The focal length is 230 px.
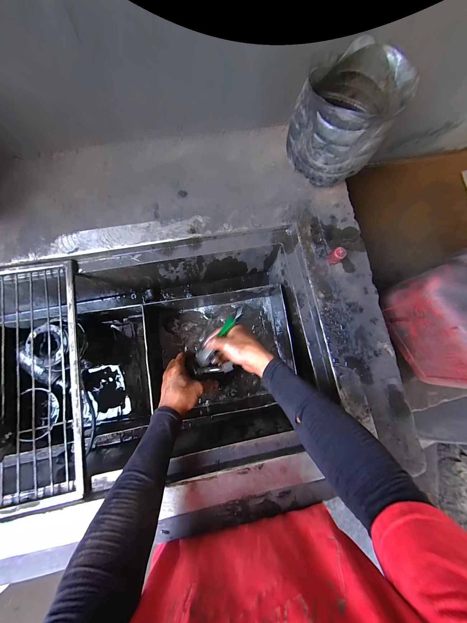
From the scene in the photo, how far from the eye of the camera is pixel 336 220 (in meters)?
0.490

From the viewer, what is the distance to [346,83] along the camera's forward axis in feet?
1.437

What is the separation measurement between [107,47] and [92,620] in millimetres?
774

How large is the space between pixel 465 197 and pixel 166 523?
3.574 ft

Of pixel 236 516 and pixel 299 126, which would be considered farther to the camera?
pixel 299 126

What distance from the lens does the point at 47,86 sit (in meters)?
0.406

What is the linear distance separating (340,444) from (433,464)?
1.620 meters

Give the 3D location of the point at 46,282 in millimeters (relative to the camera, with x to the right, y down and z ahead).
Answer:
(-378, -58, 461)

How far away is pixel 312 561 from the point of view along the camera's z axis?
9.77 inches

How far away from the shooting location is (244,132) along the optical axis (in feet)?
1.680

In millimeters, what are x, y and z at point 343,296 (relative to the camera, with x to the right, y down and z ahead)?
(223, -31, 462)

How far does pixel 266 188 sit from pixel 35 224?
477 millimetres

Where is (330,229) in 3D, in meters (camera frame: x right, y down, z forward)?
(0.206, -0.175, 0.487)

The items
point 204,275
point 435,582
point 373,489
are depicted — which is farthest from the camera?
point 204,275

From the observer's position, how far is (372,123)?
36.5cm

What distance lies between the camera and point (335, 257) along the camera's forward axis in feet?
1.468

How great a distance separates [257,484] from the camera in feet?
1.284

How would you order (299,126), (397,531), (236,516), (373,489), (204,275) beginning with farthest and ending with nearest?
(204,275), (299,126), (236,516), (373,489), (397,531)

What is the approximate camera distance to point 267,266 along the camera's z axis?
654 millimetres

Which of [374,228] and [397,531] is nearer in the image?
[397,531]

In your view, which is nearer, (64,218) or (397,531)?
(397,531)

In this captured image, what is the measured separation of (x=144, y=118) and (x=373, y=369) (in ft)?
2.271

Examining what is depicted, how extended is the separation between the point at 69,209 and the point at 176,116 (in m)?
0.303
